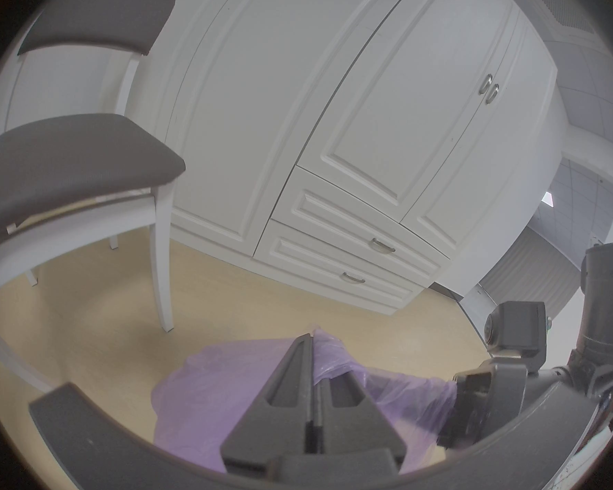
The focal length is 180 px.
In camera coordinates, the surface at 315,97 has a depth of 14.6 inches.
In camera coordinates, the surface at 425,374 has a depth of 25.2 inches.
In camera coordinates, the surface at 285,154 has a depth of 17.9 inches.
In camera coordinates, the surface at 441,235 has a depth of 23.8 inches.
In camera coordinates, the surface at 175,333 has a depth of 15.1 inches.
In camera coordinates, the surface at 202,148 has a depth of 17.0 inches.
